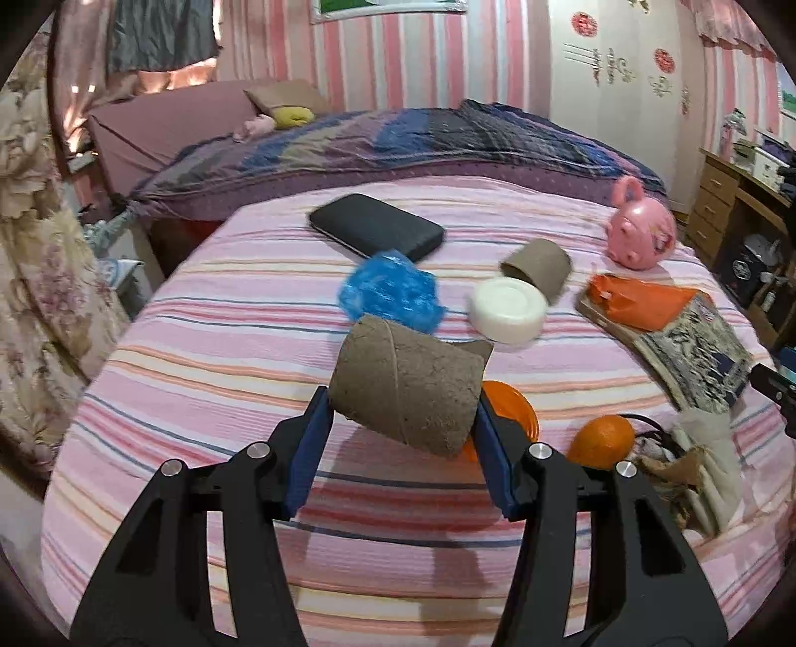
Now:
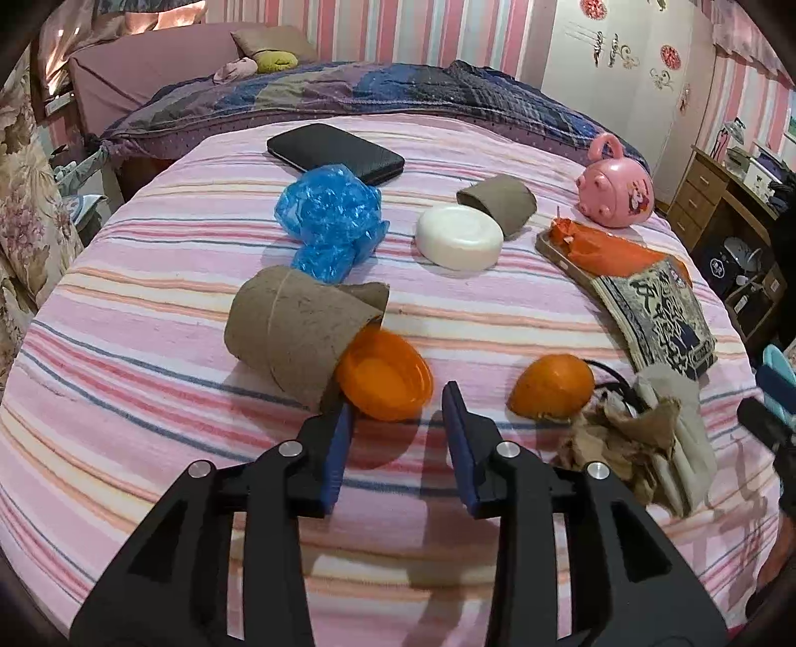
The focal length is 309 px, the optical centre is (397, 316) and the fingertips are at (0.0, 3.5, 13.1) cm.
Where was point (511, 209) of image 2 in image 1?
[550, 274]
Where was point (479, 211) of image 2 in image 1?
[522, 281]
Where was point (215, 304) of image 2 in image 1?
[289, 392]
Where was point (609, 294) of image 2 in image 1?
[649, 349]
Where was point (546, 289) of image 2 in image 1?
[589, 350]
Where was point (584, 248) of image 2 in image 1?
[621, 303]
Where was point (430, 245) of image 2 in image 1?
[484, 323]
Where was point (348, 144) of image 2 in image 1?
[388, 216]
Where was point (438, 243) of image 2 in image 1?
[490, 321]
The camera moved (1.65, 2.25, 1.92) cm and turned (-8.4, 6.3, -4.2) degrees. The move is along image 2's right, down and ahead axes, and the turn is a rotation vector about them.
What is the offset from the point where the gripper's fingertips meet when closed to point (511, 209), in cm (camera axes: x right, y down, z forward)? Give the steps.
Match in image 1: (550, 274)
Lens distortion: too large to triangulate
Depth by eye: about 21.7 cm
Right of the camera: about 8.8 cm
Down from the camera: about -8.3 cm
From the fingertips = (right, down, depth) - fingertips = (8.8, -8.3, 21.7) - (0.0, 3.5, 13.1) = (8.8, -11.8, 8.6) cm
Between the fingers? no
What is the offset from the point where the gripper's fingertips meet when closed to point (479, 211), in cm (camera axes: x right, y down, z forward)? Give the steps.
Match in image 1: (522, 281)
Lens distortion: too large to triangulate
Depth by eye: about 21.0 cm
Right of the camera: about 6.0 cm
Down from the camera: about -7.7 cm
From the fingertips = (right, down, depth) - fingertips = (6.0, -7.7, 21.0) - (0.0, 3.5, 13.1) = (6.0, -11.2, 7.9) cm
Between the fingers? no
